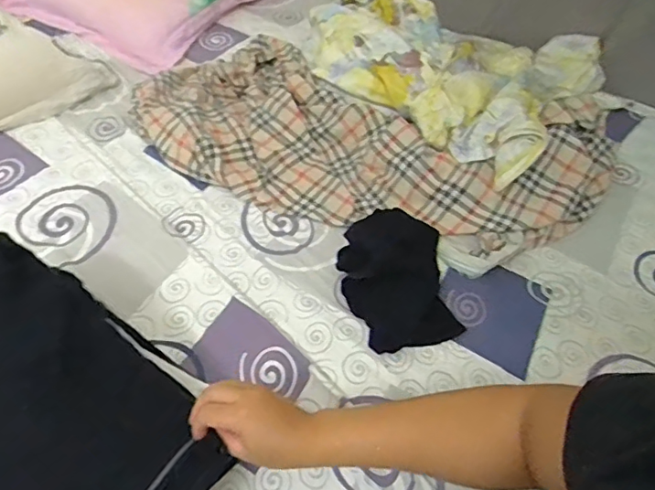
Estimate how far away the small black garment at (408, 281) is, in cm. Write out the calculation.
Opposite edges: (377, 209), (414, 346)
Physical span ≈ 19.5 cm
Span in the image = √((414 − 377)² + (346 − 209)²) = 142 px
Focal length ≈ 540 px
Depth = focal length × physical span ÷ span in the image = 540 × 19.5 ÷ 142 = 74.2 cm
